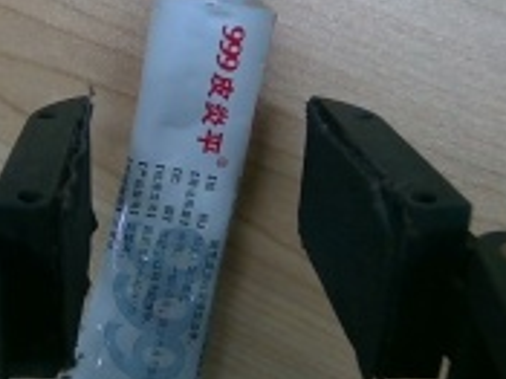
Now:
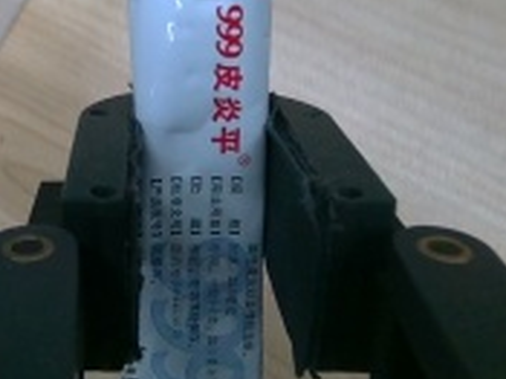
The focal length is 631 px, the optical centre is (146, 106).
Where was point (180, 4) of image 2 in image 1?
moved
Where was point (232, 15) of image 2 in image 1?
moved
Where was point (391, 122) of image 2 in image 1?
out of view
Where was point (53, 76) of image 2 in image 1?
out of view
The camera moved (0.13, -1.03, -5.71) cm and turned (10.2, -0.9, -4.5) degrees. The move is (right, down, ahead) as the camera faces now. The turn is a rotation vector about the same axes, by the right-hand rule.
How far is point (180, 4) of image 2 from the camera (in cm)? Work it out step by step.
In image 1: it moved, so can't triangulate
Estimated depth: about 8.5 cm
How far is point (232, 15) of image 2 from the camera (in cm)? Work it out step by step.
In image 1: it moved, so can't triangulate
Estimated depth: about 8.5 cm
